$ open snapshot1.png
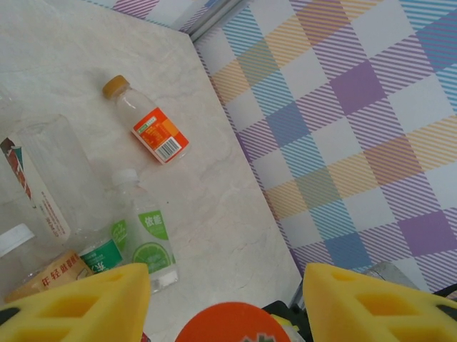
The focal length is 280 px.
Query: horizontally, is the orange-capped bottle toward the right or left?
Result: Left.
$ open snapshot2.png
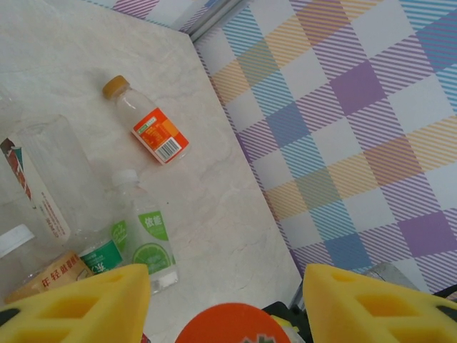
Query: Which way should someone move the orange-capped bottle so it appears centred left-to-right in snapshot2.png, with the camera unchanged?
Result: Right.
